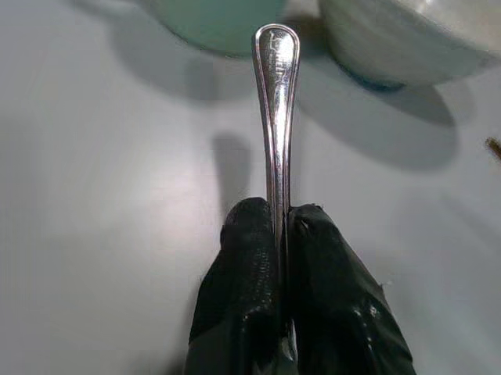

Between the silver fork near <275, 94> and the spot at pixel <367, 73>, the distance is 135 millimeters.
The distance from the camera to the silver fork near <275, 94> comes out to 101 millimeters.
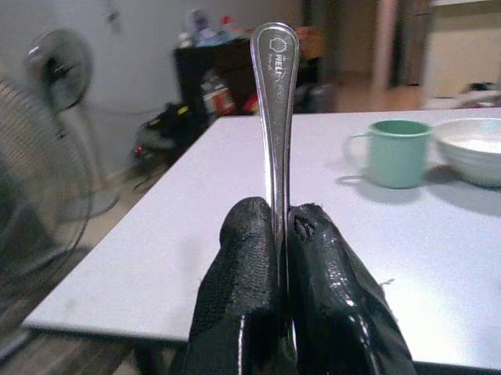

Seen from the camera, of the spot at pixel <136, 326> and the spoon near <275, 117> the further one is the spot at pixel <136, 326>.
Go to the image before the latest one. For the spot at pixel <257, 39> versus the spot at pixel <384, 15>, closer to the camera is the spot at pixel <257, 39>.
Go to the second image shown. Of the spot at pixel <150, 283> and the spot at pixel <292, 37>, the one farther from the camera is the spot at pixel <150, 283>.
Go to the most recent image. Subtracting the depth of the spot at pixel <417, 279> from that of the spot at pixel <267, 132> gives -186 millimeters.
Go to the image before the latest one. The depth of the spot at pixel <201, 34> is 173 millimeters.
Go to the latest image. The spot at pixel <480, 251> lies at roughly 316 millimeters from the camera.
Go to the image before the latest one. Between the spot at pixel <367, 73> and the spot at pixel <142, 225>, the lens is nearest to the spot at pixel <142, 225>.
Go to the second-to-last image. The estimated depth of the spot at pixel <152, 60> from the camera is 177 millimeters.
